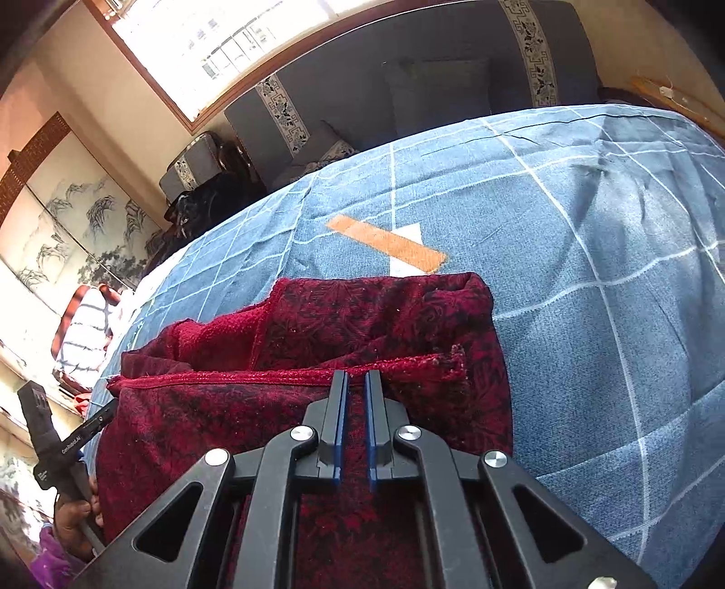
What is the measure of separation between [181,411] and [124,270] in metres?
2.068

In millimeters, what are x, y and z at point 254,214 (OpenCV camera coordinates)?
(-163, -145, 388)

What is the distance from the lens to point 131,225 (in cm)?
142.7

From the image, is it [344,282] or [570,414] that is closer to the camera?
[570,414]

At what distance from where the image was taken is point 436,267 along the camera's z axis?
0.177 m

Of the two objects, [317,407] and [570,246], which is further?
[570,246]

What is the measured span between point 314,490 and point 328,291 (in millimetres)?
132

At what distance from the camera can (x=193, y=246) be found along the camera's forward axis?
48.0 cm

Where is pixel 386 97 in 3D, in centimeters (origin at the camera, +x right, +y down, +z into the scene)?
(8.9, -78.0, 81.2)

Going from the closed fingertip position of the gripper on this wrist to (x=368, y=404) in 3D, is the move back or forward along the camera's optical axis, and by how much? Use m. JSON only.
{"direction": "back", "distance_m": 0.039}

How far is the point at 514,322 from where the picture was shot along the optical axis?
0.429ft

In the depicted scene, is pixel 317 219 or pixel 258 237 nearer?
pixel 317 219

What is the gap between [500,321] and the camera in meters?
0.135

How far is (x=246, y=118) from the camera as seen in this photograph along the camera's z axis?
0.978 m

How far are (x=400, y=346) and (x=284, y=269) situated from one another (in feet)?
0.568

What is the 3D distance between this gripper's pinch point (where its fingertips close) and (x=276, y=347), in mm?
76

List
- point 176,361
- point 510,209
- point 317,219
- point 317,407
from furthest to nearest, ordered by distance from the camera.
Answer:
point 317,219
point 176,361
point 510,209
point 317,407

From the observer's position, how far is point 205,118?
109.9 centimetres

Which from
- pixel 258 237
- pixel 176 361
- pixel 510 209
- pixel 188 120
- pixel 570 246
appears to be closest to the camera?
pixel 570 246

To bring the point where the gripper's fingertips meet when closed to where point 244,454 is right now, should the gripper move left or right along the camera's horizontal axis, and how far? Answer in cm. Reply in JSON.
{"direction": "left", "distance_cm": 3.5}

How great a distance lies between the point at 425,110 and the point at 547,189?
0.833 m

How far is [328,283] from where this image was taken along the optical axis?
18.3 centimetres

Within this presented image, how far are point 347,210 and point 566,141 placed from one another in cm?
24.2

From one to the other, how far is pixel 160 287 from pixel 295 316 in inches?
18.61

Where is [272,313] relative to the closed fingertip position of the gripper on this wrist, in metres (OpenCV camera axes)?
(-0.064, -0.034, 0.060)

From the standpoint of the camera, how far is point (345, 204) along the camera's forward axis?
10.85 inches

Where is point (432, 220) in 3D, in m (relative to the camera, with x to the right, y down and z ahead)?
(0.054, -0.069, 0.203)
